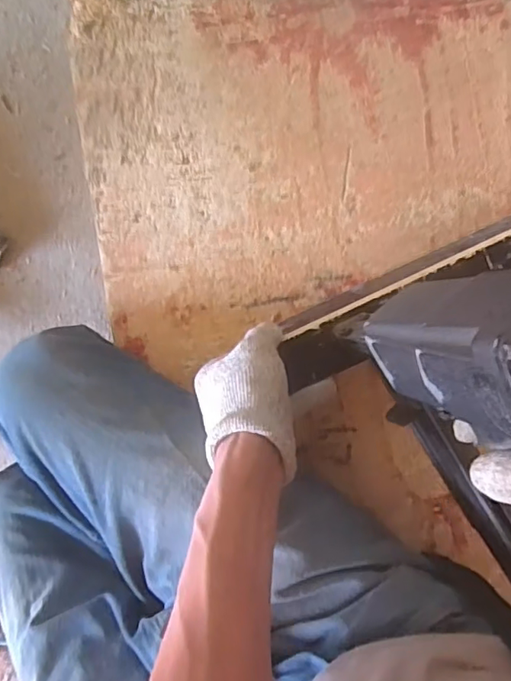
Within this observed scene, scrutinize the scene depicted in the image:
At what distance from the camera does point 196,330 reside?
0.525 meters

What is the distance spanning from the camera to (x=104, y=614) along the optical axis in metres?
0.510

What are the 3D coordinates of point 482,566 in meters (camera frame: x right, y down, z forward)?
(0.221, 0.218, 0.544)

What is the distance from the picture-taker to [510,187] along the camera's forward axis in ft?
1.654

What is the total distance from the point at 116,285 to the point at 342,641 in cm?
35.1

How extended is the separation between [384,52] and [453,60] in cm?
6.4

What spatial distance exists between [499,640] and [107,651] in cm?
32.1

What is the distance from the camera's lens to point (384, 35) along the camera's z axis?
1.609 ft

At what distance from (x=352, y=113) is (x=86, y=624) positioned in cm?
52.3

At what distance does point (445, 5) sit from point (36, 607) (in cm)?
68.7

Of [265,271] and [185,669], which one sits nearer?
[185,669]

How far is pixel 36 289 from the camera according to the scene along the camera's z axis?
1.150m

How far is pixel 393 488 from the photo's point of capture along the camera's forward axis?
1.763 feet

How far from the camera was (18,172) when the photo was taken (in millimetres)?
1113

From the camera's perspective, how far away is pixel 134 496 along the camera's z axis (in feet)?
1.498

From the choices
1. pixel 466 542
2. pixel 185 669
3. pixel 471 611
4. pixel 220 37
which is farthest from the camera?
pixel 466 542

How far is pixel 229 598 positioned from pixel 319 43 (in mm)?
460

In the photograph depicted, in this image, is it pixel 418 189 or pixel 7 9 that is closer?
pixel 418 189

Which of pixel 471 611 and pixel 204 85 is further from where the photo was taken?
pixel 204 85

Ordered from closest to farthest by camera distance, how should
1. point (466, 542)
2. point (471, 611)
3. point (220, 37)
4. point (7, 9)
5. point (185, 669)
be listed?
point (185, 669)
point (471, 611)
point (220, 37)
point (466, 542)
point (7, 9)

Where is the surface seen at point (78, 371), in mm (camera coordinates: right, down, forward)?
(-153, 26, 480)

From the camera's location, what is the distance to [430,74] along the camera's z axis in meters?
0.494

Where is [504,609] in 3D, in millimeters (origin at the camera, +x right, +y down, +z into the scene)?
(192, 206, 433)
